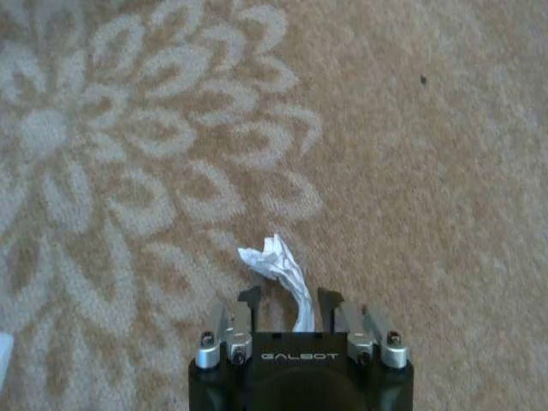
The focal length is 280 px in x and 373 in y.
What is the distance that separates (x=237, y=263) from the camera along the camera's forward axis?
0.213m

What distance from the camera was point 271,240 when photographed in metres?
0.219
